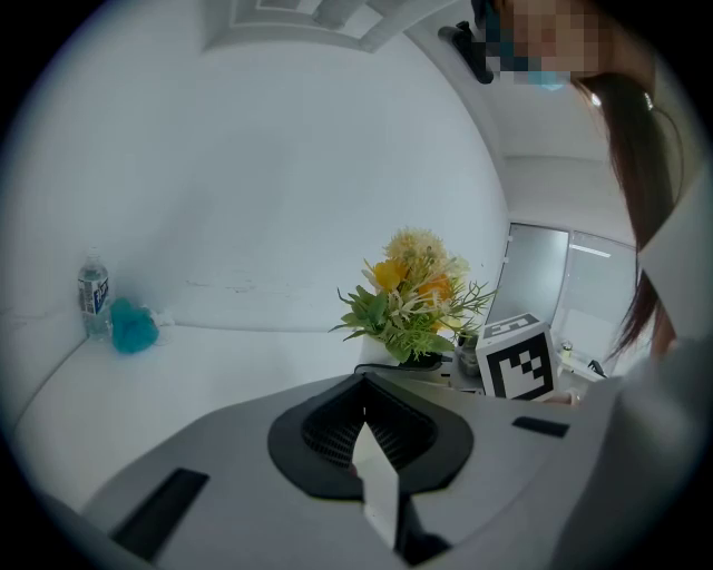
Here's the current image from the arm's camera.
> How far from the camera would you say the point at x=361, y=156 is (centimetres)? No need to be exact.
about 50 cm
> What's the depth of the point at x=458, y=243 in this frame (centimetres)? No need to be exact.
about 103 cm
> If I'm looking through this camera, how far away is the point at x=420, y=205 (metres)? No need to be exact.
about 0.73 m
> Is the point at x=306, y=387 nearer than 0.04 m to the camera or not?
no
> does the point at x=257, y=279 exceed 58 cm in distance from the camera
no
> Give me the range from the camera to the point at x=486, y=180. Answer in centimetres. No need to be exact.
about 114 cm
